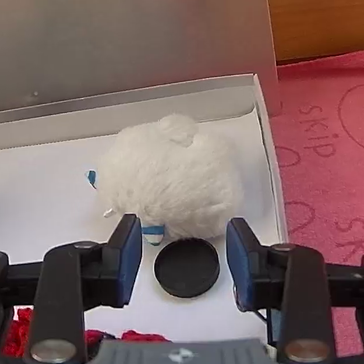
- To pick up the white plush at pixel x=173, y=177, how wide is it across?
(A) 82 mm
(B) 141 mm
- A
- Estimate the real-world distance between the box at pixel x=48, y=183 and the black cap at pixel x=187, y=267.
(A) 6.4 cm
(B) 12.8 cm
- B
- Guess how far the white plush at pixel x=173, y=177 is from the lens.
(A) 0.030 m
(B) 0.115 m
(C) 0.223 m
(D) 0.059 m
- C
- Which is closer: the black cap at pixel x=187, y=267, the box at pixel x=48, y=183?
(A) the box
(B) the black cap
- B
